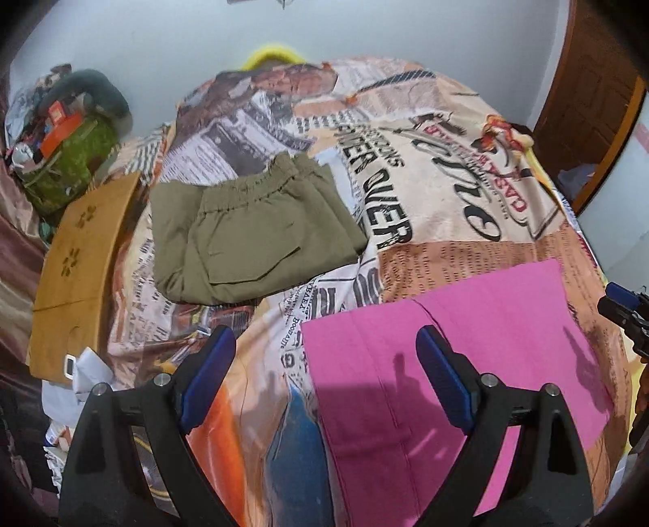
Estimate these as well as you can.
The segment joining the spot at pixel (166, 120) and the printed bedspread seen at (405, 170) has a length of 145.7 cm.
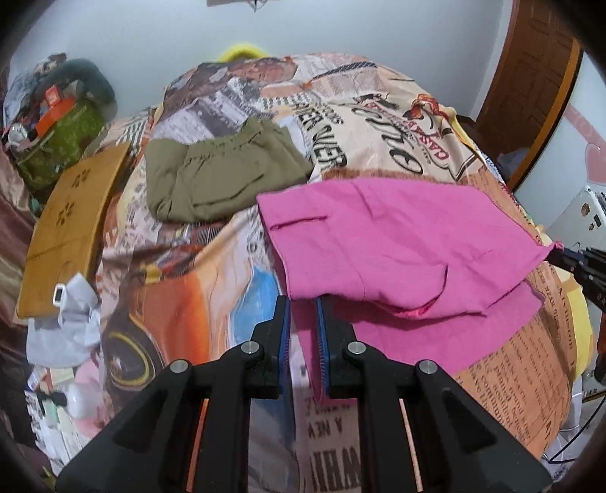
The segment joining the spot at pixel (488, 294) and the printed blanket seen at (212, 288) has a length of 28.7 cm.
